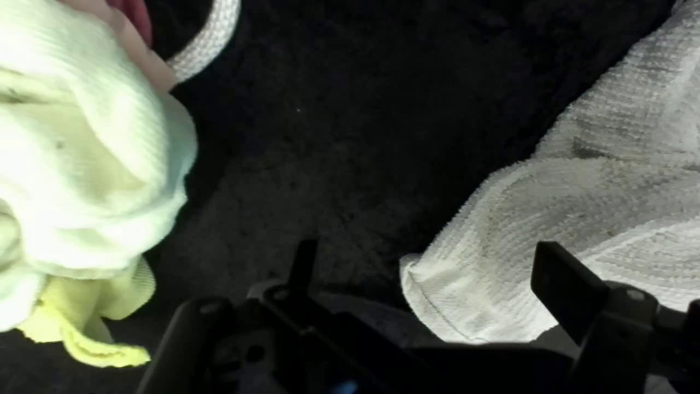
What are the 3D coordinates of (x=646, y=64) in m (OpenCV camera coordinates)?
(0.148, -0.067, 0.201)

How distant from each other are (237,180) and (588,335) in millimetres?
212

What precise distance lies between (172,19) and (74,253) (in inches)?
5.11

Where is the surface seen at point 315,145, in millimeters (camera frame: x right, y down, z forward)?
(-22, -33, 246)

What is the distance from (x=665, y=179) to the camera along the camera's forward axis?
20.1 centimetres

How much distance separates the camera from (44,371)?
12.51 inches

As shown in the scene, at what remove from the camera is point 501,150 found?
0.815 feet

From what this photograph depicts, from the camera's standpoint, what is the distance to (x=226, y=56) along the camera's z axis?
0.737ft

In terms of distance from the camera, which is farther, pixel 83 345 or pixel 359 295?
pixel 359 295

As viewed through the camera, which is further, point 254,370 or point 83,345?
point 83,345

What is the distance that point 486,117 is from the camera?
240 millimetres

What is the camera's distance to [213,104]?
9.29 inches

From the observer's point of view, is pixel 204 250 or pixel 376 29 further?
pixel 204 250

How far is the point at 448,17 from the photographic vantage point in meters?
0.216

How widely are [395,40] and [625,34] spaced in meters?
0.127

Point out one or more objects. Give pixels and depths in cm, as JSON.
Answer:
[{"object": "crumpled white towel", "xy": [492, 262], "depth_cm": 24.8}, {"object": "yellow cloth", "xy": [93, 323], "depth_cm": 23.8}]

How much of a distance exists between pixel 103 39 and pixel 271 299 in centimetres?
14.1

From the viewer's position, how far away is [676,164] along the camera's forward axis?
0.759 feet
